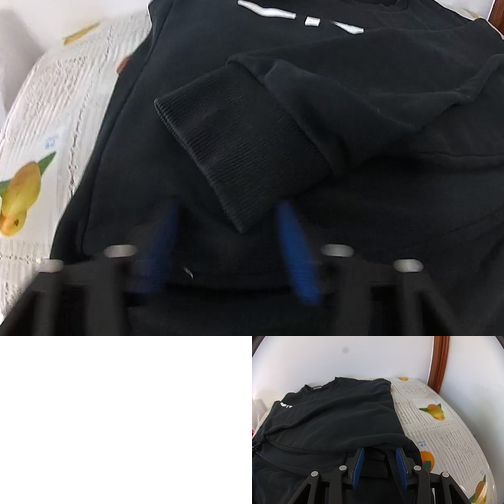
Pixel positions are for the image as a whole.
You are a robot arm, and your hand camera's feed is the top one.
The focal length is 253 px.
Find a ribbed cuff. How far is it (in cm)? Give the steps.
Position in the image: (232, 156)
Edges: (198, 168), (284, 108)
Size in the image = √((284 − 198)² + (168 − 108)²) = 105 px
Actual size ≈ 5.4 cm
Depth = focal length × actual size ÷ size in the image = 253 × 5.4 ÷ 105 = 13.0 cm
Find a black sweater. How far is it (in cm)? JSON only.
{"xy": [314, 108], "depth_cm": 12.5}
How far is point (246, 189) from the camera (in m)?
0.116
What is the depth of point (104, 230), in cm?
10.9
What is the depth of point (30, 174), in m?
0.161
